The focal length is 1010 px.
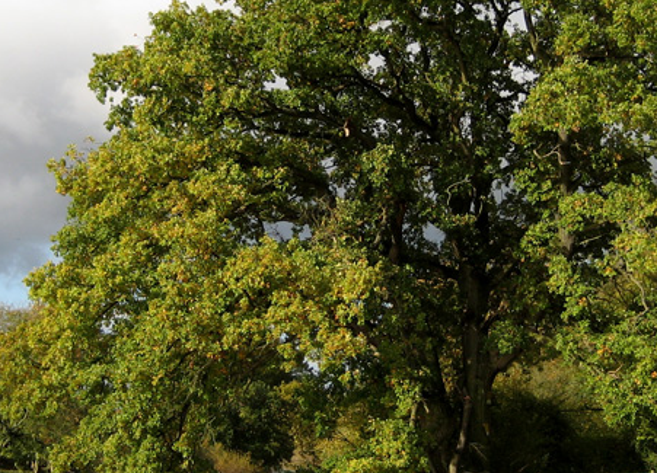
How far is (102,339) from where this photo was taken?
22228 millimetres

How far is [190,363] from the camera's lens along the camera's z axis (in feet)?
70.7

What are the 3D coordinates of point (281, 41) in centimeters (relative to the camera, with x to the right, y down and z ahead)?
(-107, -448, 2326)

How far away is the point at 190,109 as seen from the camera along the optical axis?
23.7 m

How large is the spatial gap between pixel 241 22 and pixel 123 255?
22.0 feet

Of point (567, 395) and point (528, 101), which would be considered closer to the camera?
point (528, 101)

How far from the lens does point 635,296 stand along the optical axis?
78.5ft

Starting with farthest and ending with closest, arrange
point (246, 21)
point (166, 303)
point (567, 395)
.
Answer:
point (567, 395) → point (246, 21) → point (166, 303)

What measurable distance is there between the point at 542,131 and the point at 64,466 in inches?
536

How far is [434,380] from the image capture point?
25.1 metres

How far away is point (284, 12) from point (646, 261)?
10063 millimetres

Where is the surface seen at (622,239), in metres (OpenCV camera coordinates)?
(6.12, 0.06, 21.22)

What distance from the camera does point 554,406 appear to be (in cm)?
3407

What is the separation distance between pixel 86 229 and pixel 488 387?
37.1ft

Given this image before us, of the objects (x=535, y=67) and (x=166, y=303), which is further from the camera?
(x=535, y=67)

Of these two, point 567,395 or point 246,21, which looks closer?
point 246,21

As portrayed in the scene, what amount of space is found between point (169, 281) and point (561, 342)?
9118mm

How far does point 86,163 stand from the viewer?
22639mm

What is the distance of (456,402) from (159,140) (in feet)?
36.4

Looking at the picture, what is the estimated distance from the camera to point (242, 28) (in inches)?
950

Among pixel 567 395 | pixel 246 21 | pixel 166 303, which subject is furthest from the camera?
pixel 567 395

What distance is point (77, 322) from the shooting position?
21.1 m

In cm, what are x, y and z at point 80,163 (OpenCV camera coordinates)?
(-562, -165, 2285)
